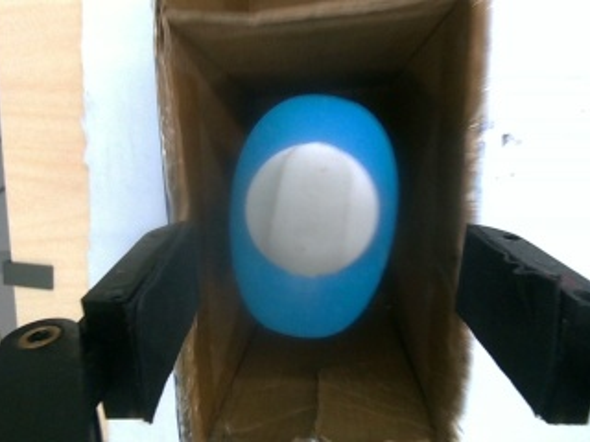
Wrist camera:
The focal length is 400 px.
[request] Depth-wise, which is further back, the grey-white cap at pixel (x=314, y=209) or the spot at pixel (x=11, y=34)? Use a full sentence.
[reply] Of the pair the grey-white cap at pixel (x=314, y=209) and the spot at pixel (x=11, y=34), the one farther out is the spot at pixel (x=11, y=34).
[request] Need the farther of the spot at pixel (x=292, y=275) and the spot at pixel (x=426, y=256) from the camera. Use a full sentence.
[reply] Of the spot at pixel (x=292, y=275) and the spot at pixel (x=426, y=256), the more remote from the camera is the spot at pixel (x=426, y=256).
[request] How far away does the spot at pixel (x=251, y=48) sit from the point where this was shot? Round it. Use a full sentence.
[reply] The scene depth at the spot at pixel (x=251, y=48) is 6 in.
